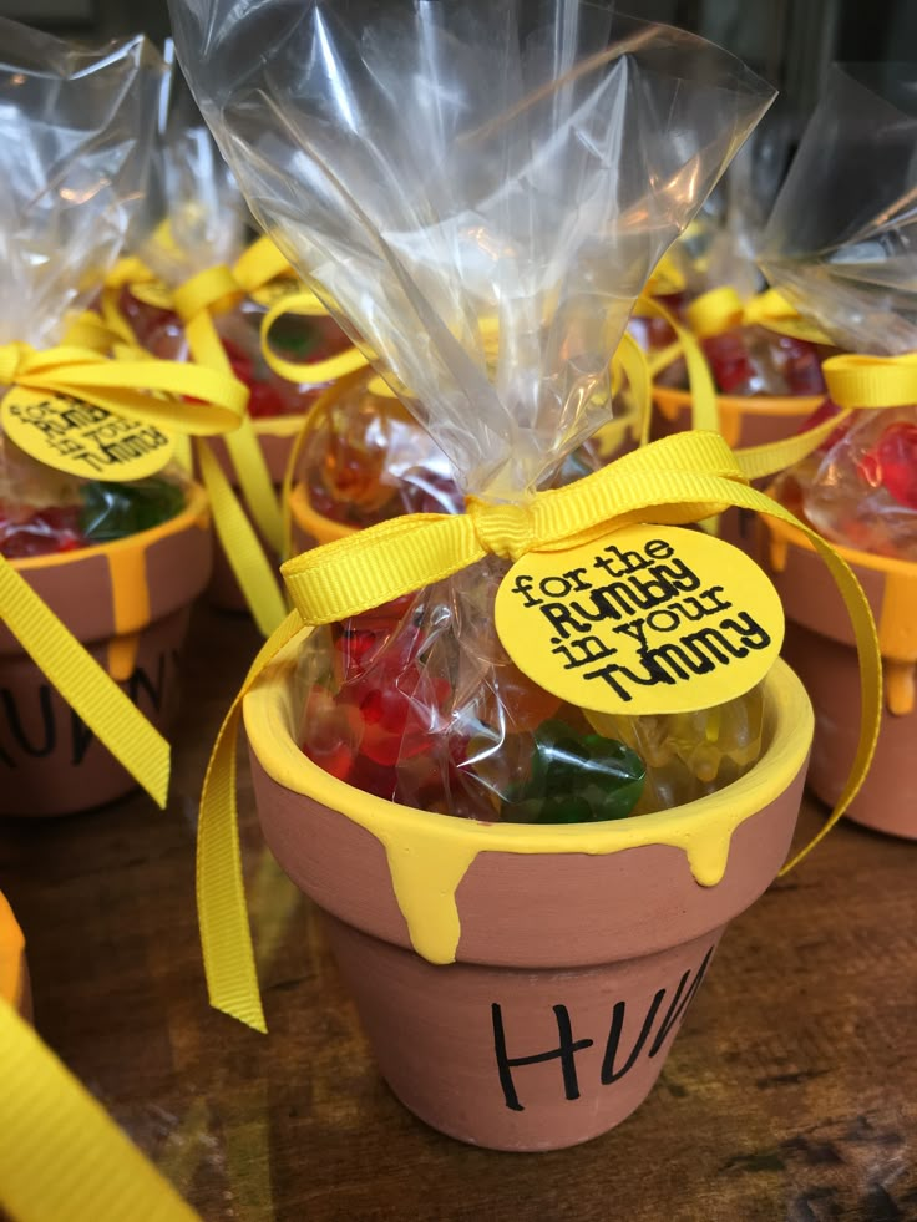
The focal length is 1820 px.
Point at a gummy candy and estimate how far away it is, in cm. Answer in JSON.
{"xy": [577, 779], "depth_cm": 24.1}
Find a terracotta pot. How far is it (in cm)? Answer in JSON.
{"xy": [523, 928], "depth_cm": 23.1}
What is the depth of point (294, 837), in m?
0.24
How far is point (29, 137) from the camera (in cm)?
35.5
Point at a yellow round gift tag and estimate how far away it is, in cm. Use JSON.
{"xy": [642, 620], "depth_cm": 24.7}
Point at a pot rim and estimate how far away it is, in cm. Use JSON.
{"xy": [527, 837], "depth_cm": 22.6}
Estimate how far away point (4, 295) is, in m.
0.35
